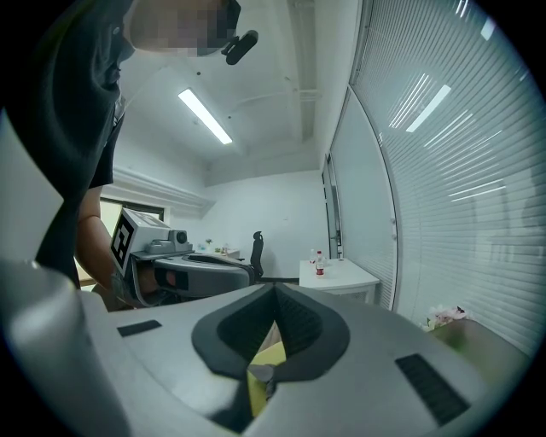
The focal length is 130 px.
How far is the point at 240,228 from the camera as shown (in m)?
3.045

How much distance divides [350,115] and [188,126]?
118.92 inches

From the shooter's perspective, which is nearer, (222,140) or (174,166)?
(222,140)

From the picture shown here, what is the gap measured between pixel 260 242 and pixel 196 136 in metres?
2.854

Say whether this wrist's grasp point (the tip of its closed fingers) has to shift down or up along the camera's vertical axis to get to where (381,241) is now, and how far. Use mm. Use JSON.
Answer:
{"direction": "down", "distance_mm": 113}

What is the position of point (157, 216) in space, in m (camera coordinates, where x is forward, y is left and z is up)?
(2.329, 2.592, 0.060)

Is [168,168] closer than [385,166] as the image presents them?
No

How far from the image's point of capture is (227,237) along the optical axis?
121.38 inches

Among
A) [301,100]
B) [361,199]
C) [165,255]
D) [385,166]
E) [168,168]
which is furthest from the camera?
[168,168]

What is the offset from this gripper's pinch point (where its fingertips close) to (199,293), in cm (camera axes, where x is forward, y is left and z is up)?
(0.2, 6.7, -2.1)

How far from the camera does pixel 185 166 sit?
276.0 cm

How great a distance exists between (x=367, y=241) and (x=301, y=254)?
1811 mm

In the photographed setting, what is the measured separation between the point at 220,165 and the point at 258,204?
1713 millimetres

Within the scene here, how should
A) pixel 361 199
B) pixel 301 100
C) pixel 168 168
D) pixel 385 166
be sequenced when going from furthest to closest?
pixel 168 168
pixel 301 100
pixel 361 199
pixel 385 166

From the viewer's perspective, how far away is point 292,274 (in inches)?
105.84

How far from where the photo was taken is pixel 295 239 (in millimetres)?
2760

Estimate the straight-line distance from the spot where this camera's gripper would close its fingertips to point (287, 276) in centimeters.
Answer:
288.3

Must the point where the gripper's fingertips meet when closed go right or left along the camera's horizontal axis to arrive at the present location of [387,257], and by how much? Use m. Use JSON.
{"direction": "right", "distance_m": 0.782}

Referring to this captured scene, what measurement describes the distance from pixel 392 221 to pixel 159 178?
3.558 metres

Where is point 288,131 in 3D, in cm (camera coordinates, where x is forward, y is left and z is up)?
(281.6, -38.2, 214.2)

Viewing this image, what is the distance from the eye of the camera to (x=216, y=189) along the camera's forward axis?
10.913ft

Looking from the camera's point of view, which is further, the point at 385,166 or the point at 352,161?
the point at 352,161

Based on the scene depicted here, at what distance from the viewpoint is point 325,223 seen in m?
2.660

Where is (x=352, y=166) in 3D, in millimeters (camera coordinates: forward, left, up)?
(1172, -829, 544)

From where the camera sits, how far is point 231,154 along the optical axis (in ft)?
10.914

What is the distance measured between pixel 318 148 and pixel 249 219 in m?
2.288

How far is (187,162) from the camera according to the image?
2.797 meters
